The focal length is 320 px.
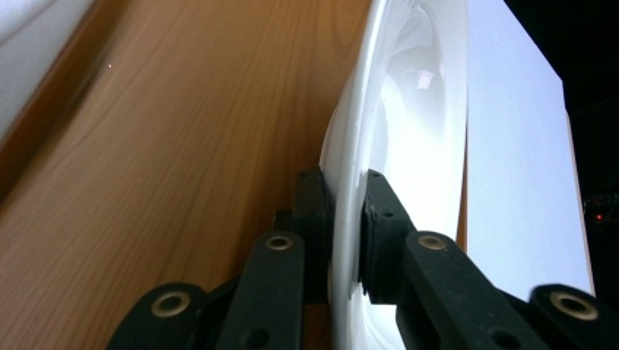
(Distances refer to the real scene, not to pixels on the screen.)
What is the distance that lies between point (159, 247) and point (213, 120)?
0.211ft

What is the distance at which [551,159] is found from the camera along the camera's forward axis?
1.472 feet

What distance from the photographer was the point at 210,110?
0.157 metres

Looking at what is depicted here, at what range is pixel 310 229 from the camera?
7.9 centimetres

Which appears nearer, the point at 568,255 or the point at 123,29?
the point at 123,29

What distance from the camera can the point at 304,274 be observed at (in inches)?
2.49

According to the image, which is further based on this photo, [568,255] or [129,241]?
[568,255]

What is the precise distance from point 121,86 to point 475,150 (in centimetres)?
30.8

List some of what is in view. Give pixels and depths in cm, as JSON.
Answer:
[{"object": "tray", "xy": [181, 146], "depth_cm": 14.5}, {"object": "plate", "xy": [425, 123], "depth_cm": 18.6}]

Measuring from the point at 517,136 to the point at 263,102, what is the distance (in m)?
0.360

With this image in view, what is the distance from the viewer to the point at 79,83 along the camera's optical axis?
127 mm

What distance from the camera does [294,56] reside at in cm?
19.6

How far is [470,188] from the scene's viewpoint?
0.296 m

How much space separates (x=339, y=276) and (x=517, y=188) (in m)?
0.364

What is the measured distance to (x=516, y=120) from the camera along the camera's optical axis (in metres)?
0.402

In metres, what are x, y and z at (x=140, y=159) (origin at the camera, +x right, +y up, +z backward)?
(-0.071, 0.006, -0.134)

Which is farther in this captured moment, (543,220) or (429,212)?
(543,220)

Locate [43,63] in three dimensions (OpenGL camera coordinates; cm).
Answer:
(-9.5, 4.0, -11.2)
